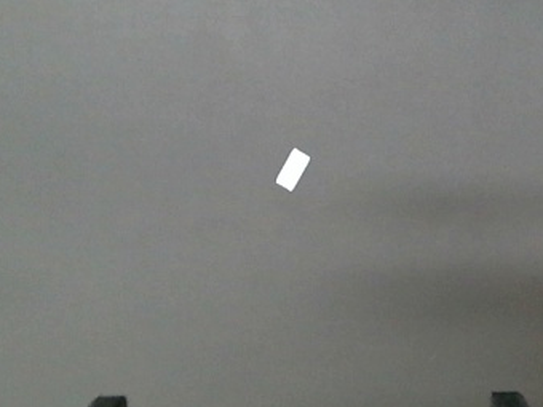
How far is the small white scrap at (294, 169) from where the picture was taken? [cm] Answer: around 56.5 centimeters
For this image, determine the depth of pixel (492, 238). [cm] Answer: around 55.8 centimeters
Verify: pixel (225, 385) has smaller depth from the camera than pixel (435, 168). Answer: no
